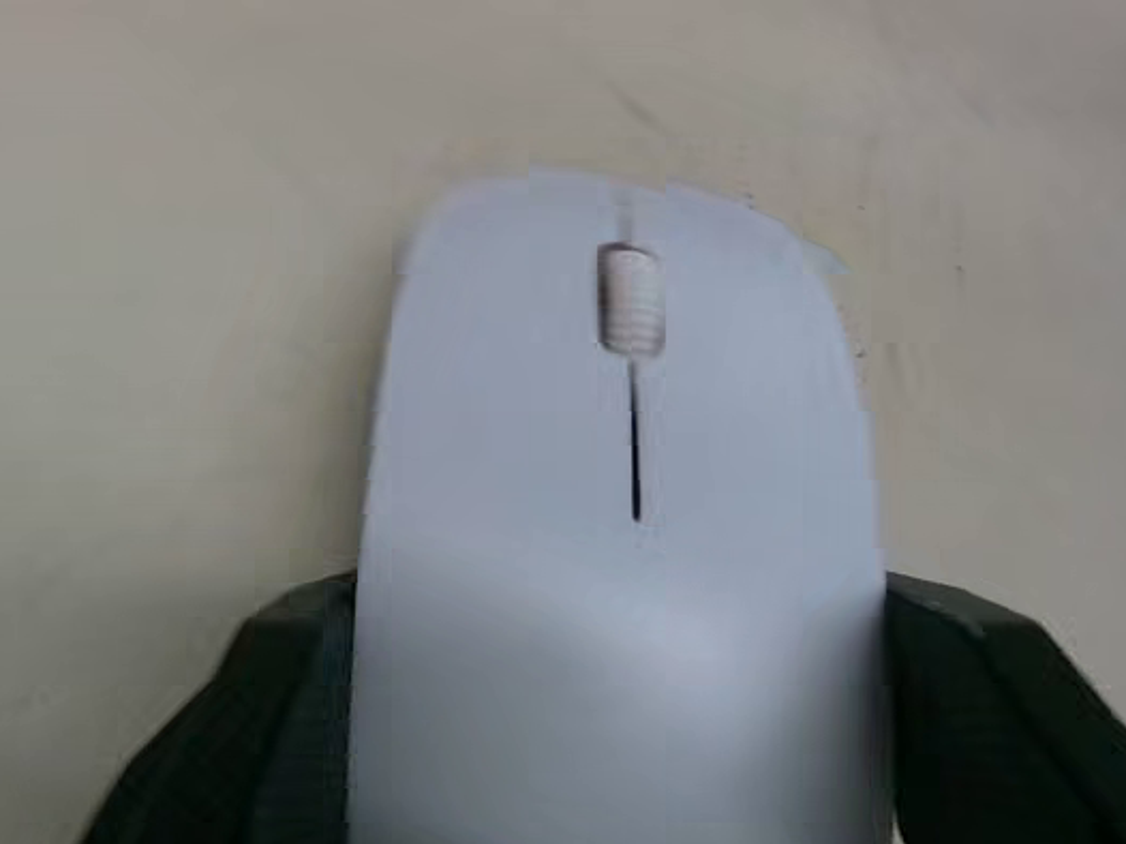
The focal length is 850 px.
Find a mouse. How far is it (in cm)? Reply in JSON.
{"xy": [621, 744], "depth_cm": 8.0}
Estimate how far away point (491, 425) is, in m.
0.094
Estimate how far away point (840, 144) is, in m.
0.148
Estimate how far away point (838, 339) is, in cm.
11.1
